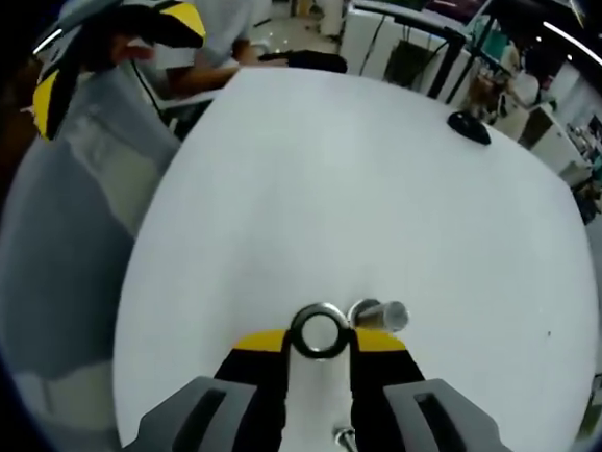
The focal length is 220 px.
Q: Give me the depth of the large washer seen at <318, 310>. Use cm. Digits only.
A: 12.5
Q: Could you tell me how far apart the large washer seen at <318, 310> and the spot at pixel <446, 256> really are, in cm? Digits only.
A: 16.2
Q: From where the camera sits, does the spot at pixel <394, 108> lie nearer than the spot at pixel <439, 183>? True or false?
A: False
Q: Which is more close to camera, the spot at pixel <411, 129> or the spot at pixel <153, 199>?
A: spot at pixel <153, 199>
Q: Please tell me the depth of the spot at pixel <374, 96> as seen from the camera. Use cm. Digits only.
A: 32.9
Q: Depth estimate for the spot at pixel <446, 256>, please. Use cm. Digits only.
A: 19.7
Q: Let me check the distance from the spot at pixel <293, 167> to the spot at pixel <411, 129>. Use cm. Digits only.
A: 20.7
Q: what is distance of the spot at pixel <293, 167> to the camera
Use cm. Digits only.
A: 23.9
